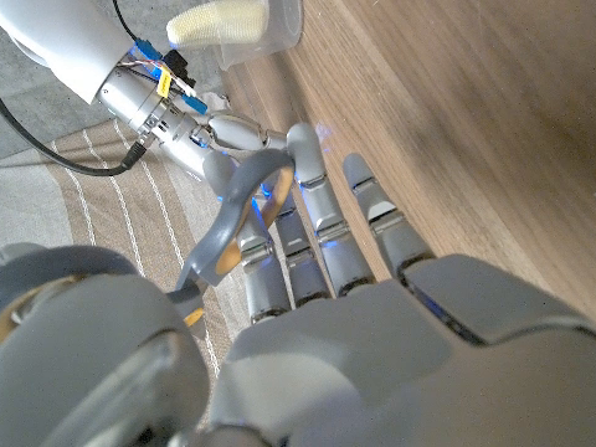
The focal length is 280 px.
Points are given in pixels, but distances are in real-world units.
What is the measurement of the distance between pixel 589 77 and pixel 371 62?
0.455ft

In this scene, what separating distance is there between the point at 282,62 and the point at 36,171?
0.95m

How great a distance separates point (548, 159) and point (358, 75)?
6.19 inches

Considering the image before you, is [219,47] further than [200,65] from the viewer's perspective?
No

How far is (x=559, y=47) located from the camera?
0.399ft

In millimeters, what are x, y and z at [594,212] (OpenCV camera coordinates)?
(124, -4, 128)

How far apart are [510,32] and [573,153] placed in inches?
2.21

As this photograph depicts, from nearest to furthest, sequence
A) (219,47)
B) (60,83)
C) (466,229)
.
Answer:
(466,229) < (219,47) < (60,83)

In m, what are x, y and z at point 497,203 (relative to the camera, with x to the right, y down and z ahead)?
(0.111, -0.010, 0.166)

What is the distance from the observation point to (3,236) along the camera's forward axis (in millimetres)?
753

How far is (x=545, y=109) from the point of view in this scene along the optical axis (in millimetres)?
132

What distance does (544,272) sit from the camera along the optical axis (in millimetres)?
154

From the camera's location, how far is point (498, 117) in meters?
0.15

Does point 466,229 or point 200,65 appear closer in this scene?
point 466,229

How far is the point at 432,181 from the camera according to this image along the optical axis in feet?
0.68

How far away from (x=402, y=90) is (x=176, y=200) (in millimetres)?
784

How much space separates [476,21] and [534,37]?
1.16 inches

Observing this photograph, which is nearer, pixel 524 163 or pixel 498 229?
pixel 524 163

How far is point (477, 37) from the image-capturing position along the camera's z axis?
0.487 feet

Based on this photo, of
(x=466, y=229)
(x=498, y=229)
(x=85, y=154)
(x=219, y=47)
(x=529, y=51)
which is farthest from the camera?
(x=85, y=154)

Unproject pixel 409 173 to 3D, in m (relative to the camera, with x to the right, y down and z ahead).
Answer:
(0.086, -0.036, 0.226)

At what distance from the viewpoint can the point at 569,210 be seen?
136mm

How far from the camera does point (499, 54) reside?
0.14 meters
